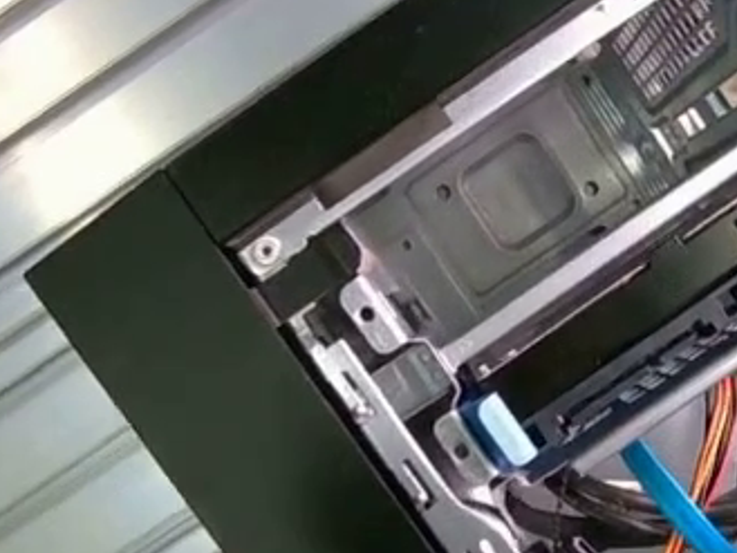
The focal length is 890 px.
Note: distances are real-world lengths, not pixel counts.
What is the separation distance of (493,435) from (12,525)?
25.8 cm

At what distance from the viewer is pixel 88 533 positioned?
0.366m

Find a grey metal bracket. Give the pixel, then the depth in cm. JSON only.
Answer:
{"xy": [518, 211], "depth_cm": 34.7}

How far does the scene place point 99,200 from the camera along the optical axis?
36.9 centimetres

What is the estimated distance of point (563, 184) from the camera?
0.346 m

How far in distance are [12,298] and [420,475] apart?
244 mm

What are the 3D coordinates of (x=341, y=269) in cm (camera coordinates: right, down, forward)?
(-0.5, -0.1, 18.5)

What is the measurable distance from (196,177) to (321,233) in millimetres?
27

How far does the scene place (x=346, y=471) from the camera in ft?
0.591

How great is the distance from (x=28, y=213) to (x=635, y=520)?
0.262 m

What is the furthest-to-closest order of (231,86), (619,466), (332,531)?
1. (231,86)
2. (619,466)
3. (332,531)

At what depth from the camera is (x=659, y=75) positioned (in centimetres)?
29.9

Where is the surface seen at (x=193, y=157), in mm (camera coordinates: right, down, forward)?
(-34, -23, 183)

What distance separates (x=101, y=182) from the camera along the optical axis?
369mm

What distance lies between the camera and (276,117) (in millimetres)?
181

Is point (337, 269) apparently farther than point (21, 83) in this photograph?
No

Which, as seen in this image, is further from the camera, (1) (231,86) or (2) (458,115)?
(1) (231,86)

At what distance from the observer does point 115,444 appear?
366 mm
